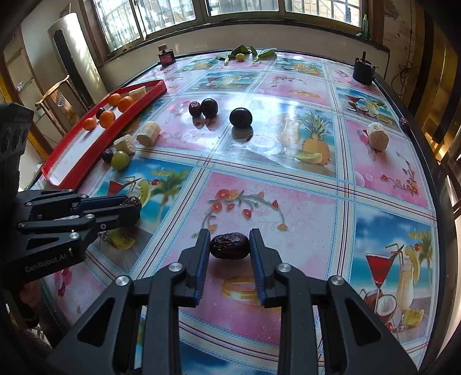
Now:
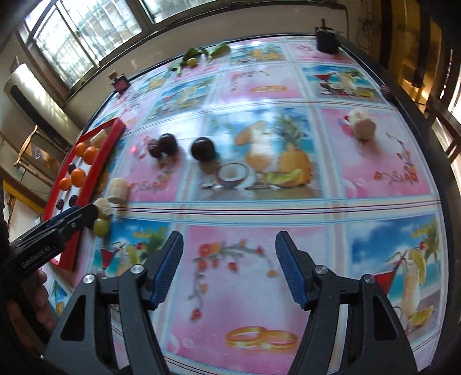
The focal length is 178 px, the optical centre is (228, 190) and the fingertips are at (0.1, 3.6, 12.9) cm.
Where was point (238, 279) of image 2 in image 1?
[249, 226]
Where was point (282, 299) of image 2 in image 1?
[288, 254]
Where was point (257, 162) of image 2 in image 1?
[284, 139]
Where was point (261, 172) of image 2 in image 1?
[287, 146]
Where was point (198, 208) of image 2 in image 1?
[224, 160]
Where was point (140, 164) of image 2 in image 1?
[175, 119]
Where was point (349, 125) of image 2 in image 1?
[366, 136]
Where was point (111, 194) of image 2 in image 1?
[143, 132]
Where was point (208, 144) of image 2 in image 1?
[247, 114]
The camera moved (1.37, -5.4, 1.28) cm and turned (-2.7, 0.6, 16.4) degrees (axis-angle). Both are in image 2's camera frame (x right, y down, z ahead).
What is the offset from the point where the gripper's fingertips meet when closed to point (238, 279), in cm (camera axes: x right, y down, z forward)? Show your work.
Match in image 1: (249, 226)
Lens distortion: too large to triangulate
Depth by eye ≈ 12.7 cm
Right of the camera ≈ 0.8 cm
Down from the camera ≈ 7.0 cm
From the fingertips = (right, down, depth) - fingertips = (0.8, 7.0, 12.7) - (0.1, 3.6, 12.9) = (0.7, 3.4, -0.2) cm
Would the fingertips close on that exact spot? no
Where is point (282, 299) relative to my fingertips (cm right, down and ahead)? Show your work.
Match in image 1: (288, 254)
Lens distortion: too large to triangulate
Depth by eye ≈ 11.0 cm
Right of the camera ≈ 4.1 cm
Down from the camera ≈ 8.1 cm
From the fingertips = (right, down, depth) - fingertips = (4.1, 8.1, 11.0) - (0.1, 3.6, 12.9) = (4.0, 4.5, -1.9) cm
Would the fingertips close on that exact spot? no
